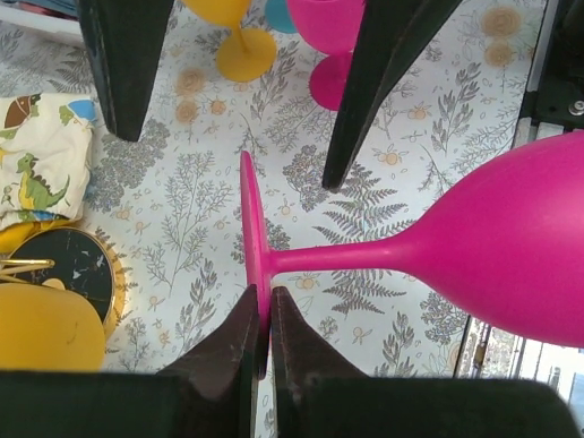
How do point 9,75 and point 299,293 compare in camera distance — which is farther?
point 9,75

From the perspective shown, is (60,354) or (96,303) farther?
(96,303)

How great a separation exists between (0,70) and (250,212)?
0.64 m

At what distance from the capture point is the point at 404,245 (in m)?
0.15

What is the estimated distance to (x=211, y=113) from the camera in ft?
1.69

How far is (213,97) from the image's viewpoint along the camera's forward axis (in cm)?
52.3

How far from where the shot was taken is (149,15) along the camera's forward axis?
0.425 feet

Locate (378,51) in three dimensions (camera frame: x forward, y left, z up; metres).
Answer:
(0.100, -0.019, 0.037)

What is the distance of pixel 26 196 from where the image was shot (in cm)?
45.9

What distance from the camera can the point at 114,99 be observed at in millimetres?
124

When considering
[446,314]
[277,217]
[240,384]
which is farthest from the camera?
[277,217]

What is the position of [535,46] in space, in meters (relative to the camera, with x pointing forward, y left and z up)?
(0.474, -0.254, 0.179)

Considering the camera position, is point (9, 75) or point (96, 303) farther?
point (9, 75)

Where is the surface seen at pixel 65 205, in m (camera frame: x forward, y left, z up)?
(0.449, 0.238, 0.014)

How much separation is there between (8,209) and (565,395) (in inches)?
22.37

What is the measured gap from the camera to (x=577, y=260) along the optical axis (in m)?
0.12

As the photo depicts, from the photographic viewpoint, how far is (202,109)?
520 mm

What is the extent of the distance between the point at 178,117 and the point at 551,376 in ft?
1.52

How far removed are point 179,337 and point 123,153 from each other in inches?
9.14

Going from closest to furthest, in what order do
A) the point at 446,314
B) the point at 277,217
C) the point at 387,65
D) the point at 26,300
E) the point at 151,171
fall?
the point at 387,65
the point at 26,300
the point at 446,314
the point at 277,217
the point at 151,171

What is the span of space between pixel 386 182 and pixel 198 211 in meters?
0.20

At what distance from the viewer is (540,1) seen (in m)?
0.49

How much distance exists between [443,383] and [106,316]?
1.521ft
